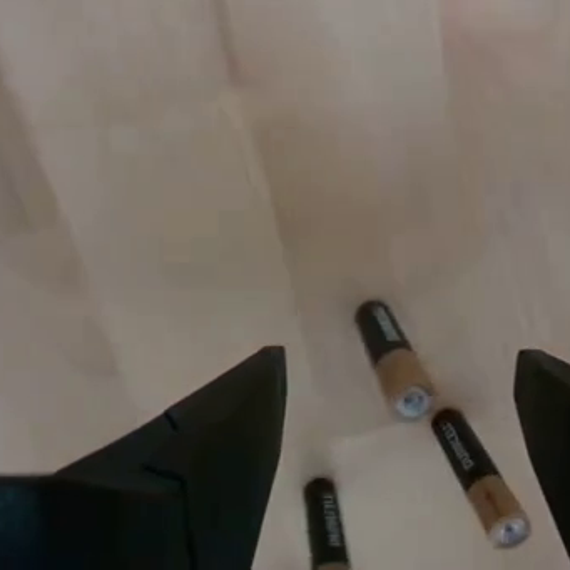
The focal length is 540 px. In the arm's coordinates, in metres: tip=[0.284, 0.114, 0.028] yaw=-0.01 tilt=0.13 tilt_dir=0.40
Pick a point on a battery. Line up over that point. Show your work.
Battery: pixel (408, 388)
Going straight down, the gripper lands at: (406, 363)
Offset right in the picture ≈ -0.001 m
Offset up in the picture ≈ -0.003 m
Picture right, in the arm's axes = (cos(yaw), sin(yaw)) = (cos(-0.01), sin(-0.01)) = (1.000, -0.010)
Picture up, in the arm's axes = (-sin(yaw), cos(yaw)) = (0.010, 1.000)
Move = offset right * picture right + offset up * picture up = -0.001 * (1.000, -0.010) + (-0.003) * (0.010, 1.000) = (-0.001, -0.003) m
Goal = tip + move = (0.284, 0.114) + (-0.001, -0.003) = (0.283, 0.111) m
Distance to move = sqrt((-0.001)^2 + (-0.003)^2) = 0.003 m
Already lined up (within 0.02 m)? 0.003 < 0.02, so yes
